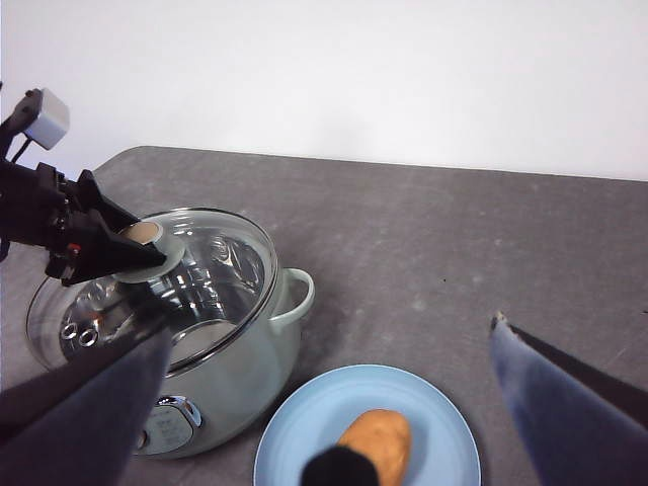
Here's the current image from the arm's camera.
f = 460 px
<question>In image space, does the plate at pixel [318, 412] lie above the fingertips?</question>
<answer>Nope.</answer>
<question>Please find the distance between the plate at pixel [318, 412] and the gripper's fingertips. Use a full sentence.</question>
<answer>The plate lies roughly 36.7 cm from the fingertips.</answer>
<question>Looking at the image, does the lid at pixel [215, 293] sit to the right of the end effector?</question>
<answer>nope</answer>
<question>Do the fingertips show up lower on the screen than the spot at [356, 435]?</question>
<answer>Nope.</answer>
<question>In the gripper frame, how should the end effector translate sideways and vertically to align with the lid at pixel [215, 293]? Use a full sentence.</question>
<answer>The in-plane displacement from the gripper axis to the lid at pixel [215, 293] amounts to 14.1 cm left and 18.6 cm down.</answer>
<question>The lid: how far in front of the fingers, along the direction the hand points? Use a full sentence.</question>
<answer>The gripper's remaining advance to be level with the lid is 37.7 cm.</answer>
